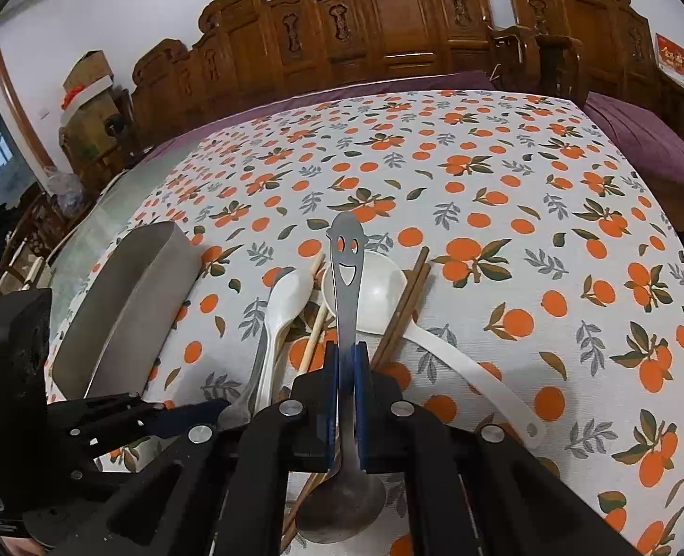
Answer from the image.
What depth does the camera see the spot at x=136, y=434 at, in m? 0.119 meters
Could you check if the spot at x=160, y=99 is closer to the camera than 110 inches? yes
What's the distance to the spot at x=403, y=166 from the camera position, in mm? 302 millimeters
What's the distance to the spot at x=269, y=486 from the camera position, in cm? 5.1 centimeters
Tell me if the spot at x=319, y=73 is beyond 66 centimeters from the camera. yes
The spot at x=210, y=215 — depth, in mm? 353 millimeters
